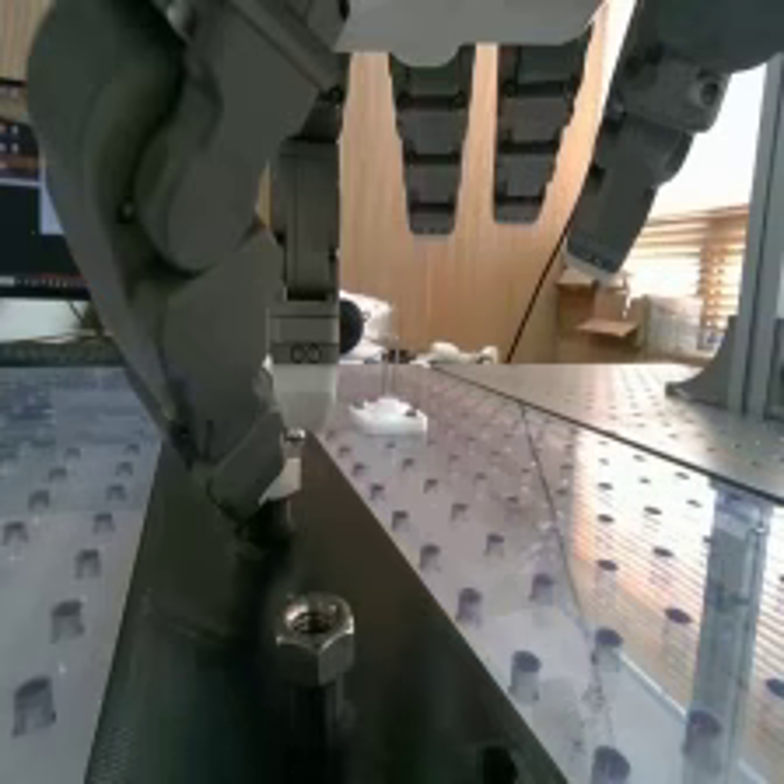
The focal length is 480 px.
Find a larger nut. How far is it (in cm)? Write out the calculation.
Position in the image: (313, 638)
Edge pixels: (278, 640), (351, 640)
Size in pixels = 351 - 278 = 73 px
Physical size ≈ 1.2 cm
Distance = focal length × physical size / size in pixels = 480 × 1.2 / 73 = 7.9 cm
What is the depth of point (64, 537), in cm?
15.2
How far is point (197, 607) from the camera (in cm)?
11.1
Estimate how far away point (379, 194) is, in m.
2.691
